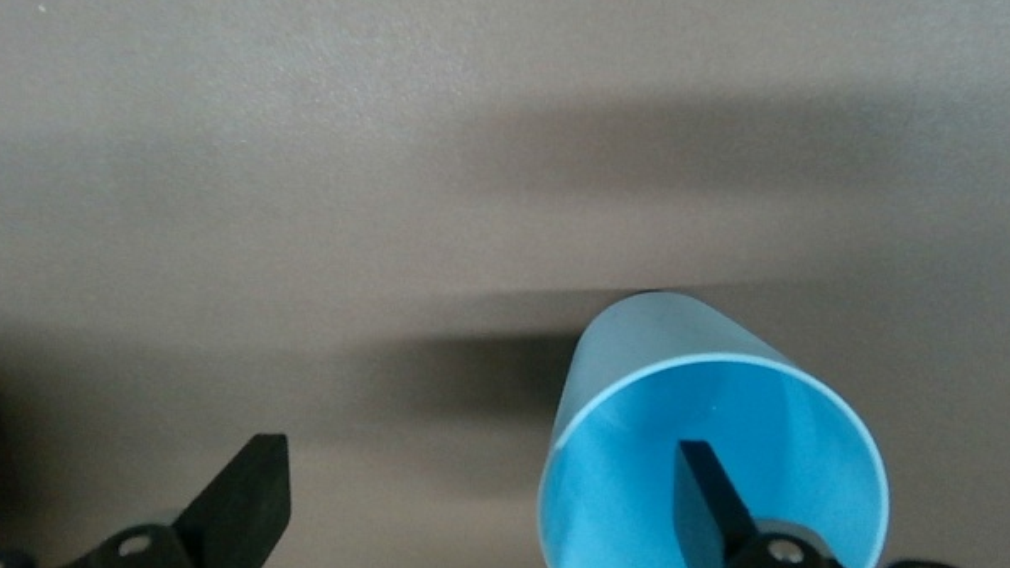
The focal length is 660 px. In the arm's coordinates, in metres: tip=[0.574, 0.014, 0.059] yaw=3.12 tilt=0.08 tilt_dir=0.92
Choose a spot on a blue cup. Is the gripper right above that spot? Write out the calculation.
Blue cup: pixel (610, 486)
Where the gripper would land: (502, 378)
Gap right in the picture ≈ 0.035 m
Gap up in the picture ≈ -0.022 m
Picture right, in the arm's axes = (cos(yaw), sin(yaw)) = (cos(3.12), sin(3.12)) = (-1.000, 0.022)
Picture up, in the arm's axes = (-sin(yaw), cos(yaw)) = (-0.022, -1.000)
Move = gap right × picture right + gap up × picture up = 0.035 × (-1.000, 0.022) + (-0.022) × (-0.022, -1.000) = (-0.035, 0.023) m
New position = tip + move = (0.574, 0.014) + (-0.035, 0.023) = (0.539, 0.037) m
Distance to move = √((-0.035)² + 0.023²) = 0.042 m
Lined up (within 0.02 m)? 0.042 ≥ 0.02, so no
